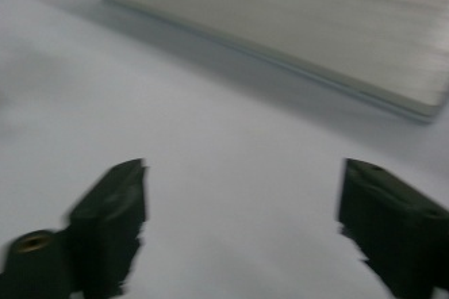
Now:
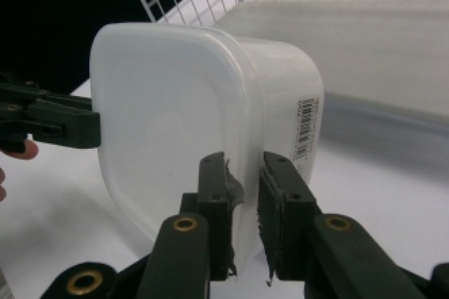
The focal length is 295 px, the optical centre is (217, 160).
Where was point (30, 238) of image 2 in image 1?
out of view
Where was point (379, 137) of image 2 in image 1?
[274, 83]
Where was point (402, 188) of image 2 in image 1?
[281, 125]
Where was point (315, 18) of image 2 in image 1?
out of view
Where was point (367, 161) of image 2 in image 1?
[259, 101]
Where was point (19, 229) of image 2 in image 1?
out of view
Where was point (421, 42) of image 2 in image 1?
[325, 12]
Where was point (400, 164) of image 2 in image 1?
[285, 106]
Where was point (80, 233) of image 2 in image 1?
out of view
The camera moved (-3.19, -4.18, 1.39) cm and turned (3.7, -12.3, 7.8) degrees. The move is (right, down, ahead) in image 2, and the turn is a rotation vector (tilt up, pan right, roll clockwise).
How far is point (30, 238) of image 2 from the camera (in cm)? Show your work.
In image 1: out of view, so can't triangulate
Estimated depth ≈ 29.1 cm
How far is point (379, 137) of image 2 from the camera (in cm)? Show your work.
In image 1: (274, 83)
Lens distortion: small
With the camera's turn undone = (274, 83) rotated by (-3.7, 12.3, -7.8) degrees = (331, 87)
Shift in y = 87 − 137 = -50 px
Pixels from centre = 87 − 160 = -73 px
Depth = (focal length × move down − pixels from centre × move ahead) / shift = (295 × (-4.18) − (-73) × 1.39) / (-50) = (-1233.1 − (-101.47)) / (-50) = -1131.63 / (-50) = 22.6 cm
